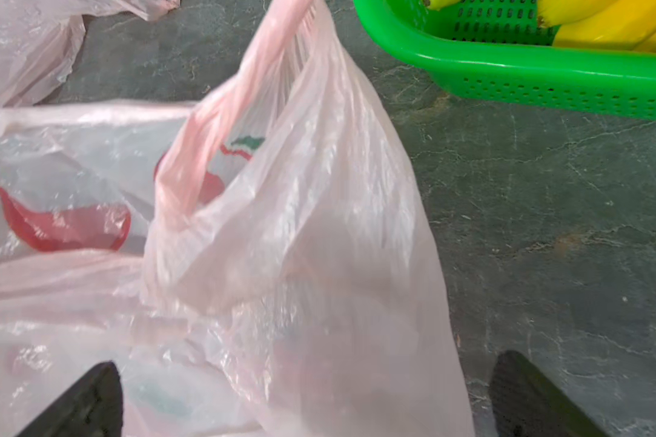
Should the hand be moved left or right to match up with the green basket at pixel (613, 89)?
right
how far do the fingers have to go forward to get to the green basket at pixel (613, 89)
roughly 10.9cm
quick one: wrist camera frame, up or down for the fingers to point at the green basket at pixel (613, 89)
up
